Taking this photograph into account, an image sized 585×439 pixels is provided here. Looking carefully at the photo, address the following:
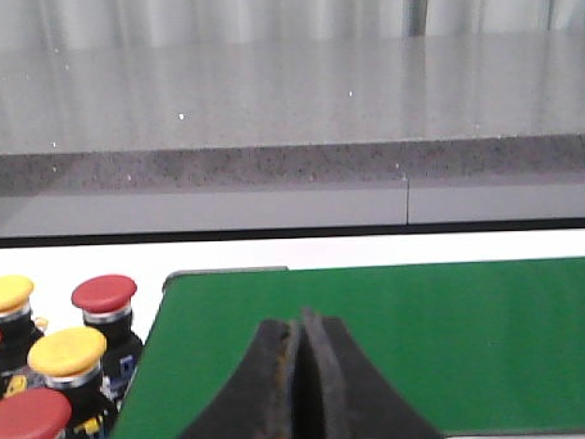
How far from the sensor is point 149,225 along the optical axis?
60.5cm

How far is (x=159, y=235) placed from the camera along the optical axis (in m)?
0.611

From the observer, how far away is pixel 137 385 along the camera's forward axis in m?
0.309

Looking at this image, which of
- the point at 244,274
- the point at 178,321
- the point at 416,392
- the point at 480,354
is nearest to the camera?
the point at 416,392

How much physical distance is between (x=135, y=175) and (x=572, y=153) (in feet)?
1.277

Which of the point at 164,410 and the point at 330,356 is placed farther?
the point at 164,410

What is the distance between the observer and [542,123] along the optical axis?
1.882ft

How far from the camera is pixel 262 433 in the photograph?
0.078 meters

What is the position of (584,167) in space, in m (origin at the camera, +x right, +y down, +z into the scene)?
(0.257, -0.046, 0.557)

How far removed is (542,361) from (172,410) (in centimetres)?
17.7

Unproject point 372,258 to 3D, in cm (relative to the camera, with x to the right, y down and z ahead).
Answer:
(7.1, 3.5, 55.5)

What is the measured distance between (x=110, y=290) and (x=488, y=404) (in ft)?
0.735

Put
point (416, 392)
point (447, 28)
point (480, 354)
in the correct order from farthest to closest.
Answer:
point (447, 28)
point (480, 354)
point (416, 392)

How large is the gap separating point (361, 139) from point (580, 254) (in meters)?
0.213

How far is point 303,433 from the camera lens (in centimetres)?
11.1

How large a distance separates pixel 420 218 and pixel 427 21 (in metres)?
0.509

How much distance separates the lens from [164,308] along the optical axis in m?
0.372

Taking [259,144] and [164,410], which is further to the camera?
[259,144]

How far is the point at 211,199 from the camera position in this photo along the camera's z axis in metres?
0.589

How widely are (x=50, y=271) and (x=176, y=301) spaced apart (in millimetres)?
235

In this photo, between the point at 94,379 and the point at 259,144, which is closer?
the point at 94,379

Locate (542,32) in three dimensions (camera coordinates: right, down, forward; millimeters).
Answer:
(406, -304, 1027)

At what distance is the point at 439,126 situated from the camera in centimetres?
58.8
